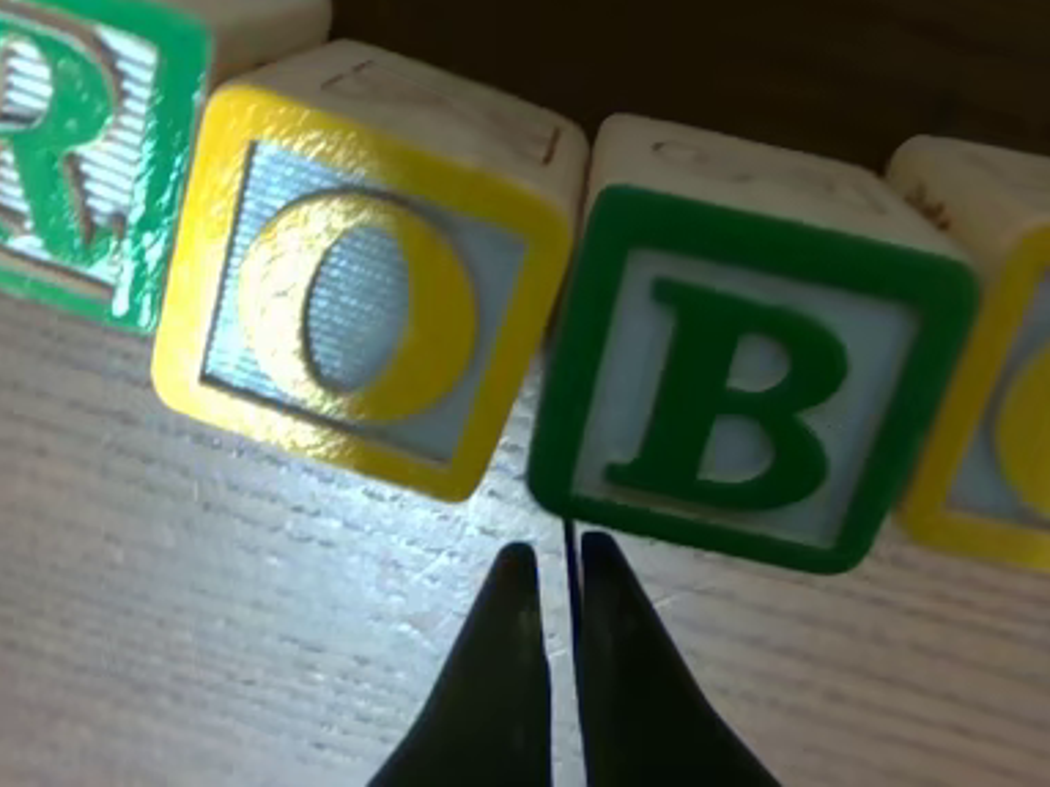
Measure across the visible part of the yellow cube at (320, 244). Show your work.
True size ≈ 3.0 cm
Edges: (185, 200), (546, 320)
Apparent size = √((546 − 185)² + (320 − 200)²) = 380 px
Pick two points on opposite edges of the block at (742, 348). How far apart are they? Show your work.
True size ≈ 3.0 cm
Edges: (562, 308), (939, 392)
Apparent size = √((939 − 562)² + (392 − 308)²) = 386 px
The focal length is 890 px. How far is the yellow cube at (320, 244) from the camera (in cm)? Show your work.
Distance = focal length × true size ÷ apparent size = 890 × 3.0 ÷ 380 = 7.0 cm
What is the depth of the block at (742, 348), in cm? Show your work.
Distance = focal length × true size ÷ apparent size = 890 × 3.0 ÷ 386 = 6.9 cm
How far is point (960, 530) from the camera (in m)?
0.07
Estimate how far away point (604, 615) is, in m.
0.07
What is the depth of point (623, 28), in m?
0.09
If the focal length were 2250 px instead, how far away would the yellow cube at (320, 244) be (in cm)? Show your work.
Distance = focal length × true size ÷ apparent size = 2250 × 3.0 ÷ 380 = 17.8 cm
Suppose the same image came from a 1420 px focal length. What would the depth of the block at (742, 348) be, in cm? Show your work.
Distance = focal length × true size ÷ apparent size = 1420 × 3.0 ÷ 386 = 11.0 cm
